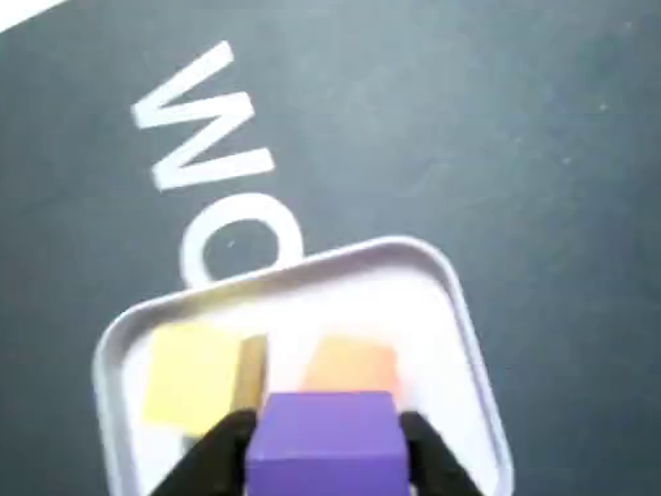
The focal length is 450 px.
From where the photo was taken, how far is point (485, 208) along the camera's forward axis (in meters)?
0.149

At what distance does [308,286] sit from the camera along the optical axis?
6.06 inches

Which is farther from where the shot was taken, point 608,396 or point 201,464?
point 608,396

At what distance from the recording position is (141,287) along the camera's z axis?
0.162 m

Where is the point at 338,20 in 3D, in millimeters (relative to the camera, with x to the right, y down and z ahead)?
(3, -83, 165)

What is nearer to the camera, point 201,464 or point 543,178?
point 201,464

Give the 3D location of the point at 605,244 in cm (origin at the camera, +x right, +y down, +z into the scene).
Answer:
(8.7, -0.1, 14.2)

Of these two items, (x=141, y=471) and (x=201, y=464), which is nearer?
(x=201, y=464)

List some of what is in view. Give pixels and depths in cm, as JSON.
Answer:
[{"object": "pale tray", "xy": [300, 268], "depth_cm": 14.7}, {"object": "purple block", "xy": [327, 467], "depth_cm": 8.7}, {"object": "orange block", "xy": [352, 362], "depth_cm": 13.6}, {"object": "yellow block", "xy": [189, 376], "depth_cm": 12.9}]

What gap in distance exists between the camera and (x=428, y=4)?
0.529ft

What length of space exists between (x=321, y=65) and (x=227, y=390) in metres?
0.114

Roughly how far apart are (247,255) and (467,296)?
0.076 metres

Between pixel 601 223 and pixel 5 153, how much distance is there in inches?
8.52

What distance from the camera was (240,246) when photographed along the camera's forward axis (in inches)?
6.29

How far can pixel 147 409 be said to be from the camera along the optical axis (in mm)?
129

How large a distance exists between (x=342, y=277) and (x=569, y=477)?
3.56 inches

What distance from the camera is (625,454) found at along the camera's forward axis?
5.24 inches

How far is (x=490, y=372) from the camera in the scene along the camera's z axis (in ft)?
0.464
